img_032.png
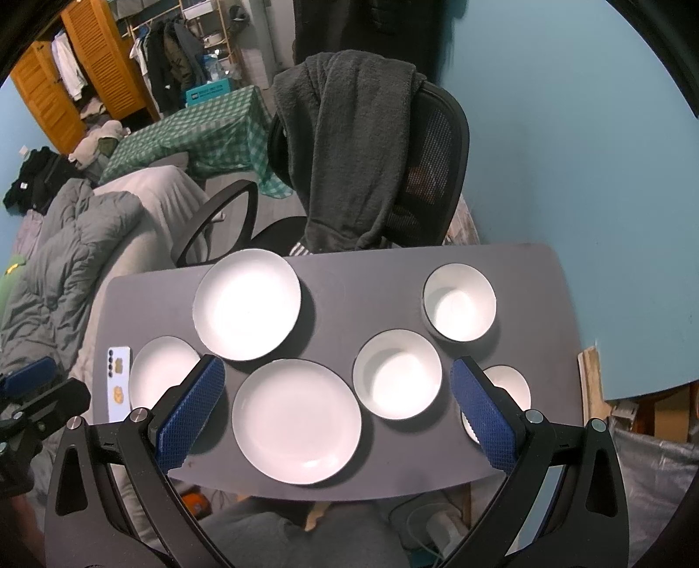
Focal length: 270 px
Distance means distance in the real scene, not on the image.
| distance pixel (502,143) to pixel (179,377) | 821 mm |
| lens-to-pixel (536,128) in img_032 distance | 362 mm |
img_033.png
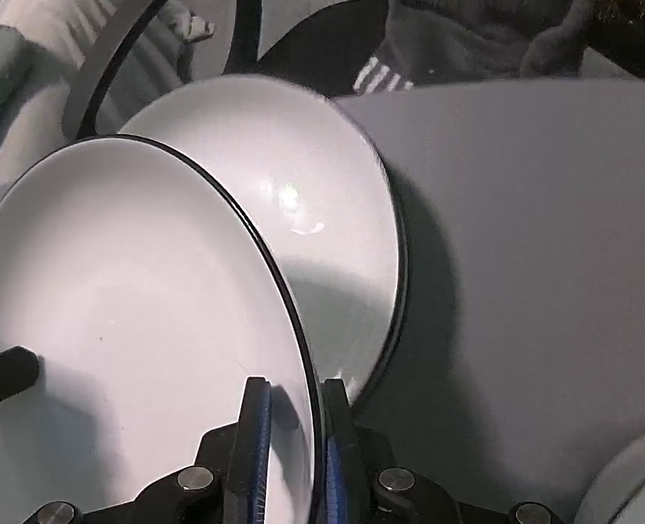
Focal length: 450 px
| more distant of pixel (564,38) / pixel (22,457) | pixel (564,38) |
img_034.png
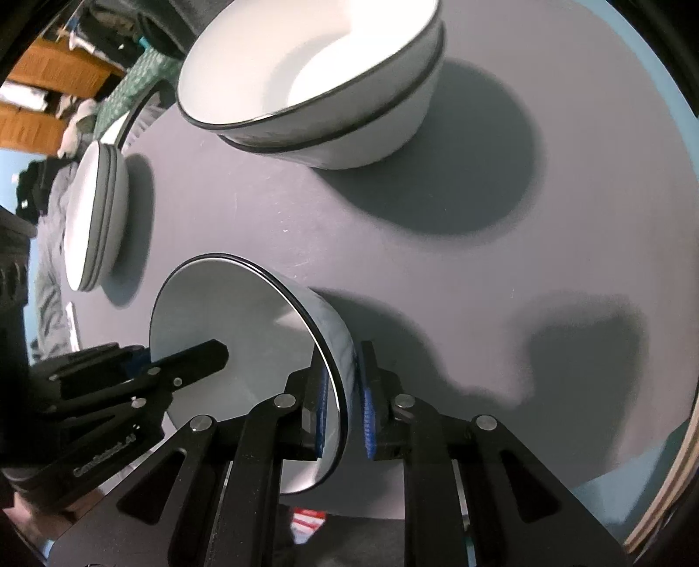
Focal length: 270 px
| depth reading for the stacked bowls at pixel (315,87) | 140 mm |
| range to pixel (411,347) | 139 mm |
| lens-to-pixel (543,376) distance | 112 mm |
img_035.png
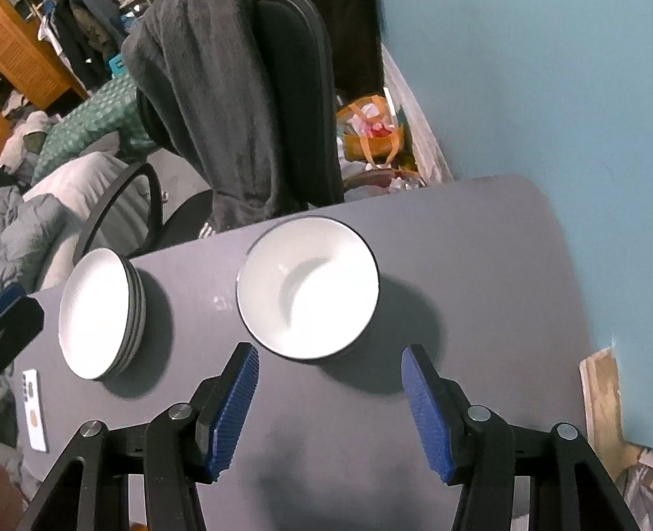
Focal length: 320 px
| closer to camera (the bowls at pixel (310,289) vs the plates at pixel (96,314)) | the bowls |
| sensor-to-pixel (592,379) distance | 203 mm |
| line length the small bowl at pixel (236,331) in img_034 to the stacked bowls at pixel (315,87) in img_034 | 164 mm |
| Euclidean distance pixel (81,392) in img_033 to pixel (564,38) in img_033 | 398 mm |
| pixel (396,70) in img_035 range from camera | 771 mm |
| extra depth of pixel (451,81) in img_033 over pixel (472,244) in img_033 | 209 mm |
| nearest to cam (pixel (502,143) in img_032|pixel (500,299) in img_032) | pixel (500,299) in img_032 |
